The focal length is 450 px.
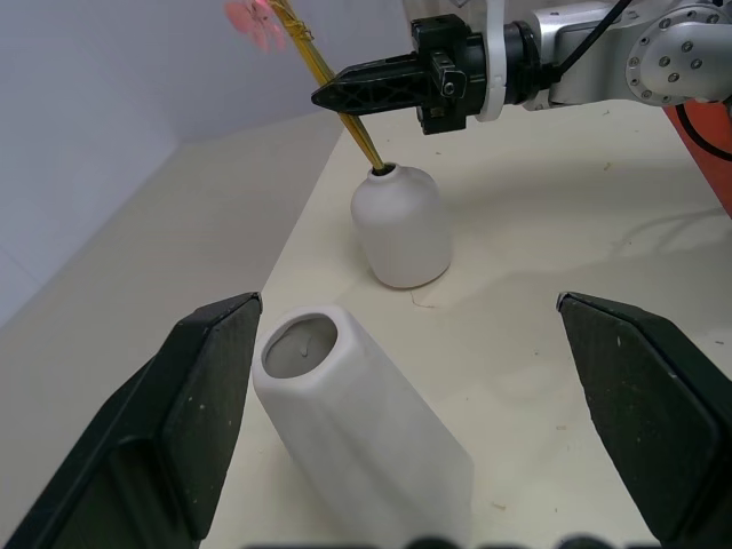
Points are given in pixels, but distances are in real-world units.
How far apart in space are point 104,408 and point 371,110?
0.262m

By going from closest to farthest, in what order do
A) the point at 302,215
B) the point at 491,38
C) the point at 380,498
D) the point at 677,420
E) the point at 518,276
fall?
the point at 677,420 → the point at 380,498 → the point at 491,38 → the point at 518,276 → the point at 302,215

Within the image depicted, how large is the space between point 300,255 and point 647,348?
1.345ft

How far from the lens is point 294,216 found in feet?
1.745

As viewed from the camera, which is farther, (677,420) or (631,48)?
(631,48)

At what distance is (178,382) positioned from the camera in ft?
0.214

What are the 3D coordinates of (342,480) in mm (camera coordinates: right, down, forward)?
(-9, 78, 172)

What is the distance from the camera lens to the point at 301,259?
460 mm

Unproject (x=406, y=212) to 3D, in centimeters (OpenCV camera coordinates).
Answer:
(2.9, -4.7, 32.3)

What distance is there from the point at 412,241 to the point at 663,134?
0.281 m

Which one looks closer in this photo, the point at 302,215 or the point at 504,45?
the point at 504,45

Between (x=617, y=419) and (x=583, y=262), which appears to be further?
(x=583, y=262)

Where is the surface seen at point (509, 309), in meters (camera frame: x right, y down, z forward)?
(0.103, 0.023, 0.324)

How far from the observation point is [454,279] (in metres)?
0.364

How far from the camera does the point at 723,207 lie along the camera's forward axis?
0.333m

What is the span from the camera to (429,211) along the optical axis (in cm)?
33.4

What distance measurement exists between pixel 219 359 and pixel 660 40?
0.295 m

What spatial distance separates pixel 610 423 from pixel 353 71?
25.8cm

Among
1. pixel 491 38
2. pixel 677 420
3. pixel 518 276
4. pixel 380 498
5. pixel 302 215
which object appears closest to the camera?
pixel 677 420

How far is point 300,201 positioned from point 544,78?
1.113 feet

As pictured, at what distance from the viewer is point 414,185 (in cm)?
32.6

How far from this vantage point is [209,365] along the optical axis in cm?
7.3

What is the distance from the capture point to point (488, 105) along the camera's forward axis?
0.917 ft
